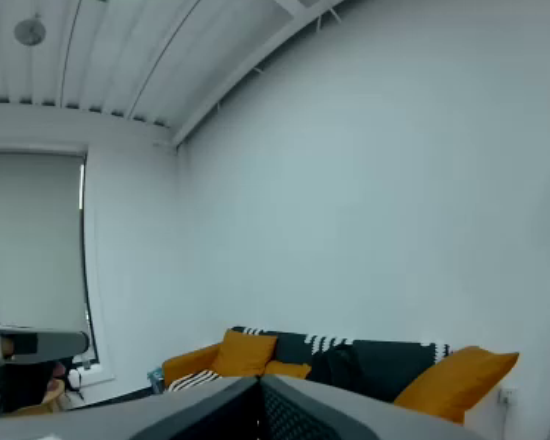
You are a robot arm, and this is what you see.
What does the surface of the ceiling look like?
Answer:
It is ribbed, with long parallel ridges running across it.
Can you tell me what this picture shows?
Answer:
It shows a room with plain pale walls, a sofa with cushions along one wall, a window with its shade down, and part of a grey and black object in the foreground.
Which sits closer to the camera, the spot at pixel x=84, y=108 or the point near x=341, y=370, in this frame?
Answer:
the point near x=341, y=370
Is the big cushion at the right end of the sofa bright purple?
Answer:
No, that cushion is a mustard orange colour.
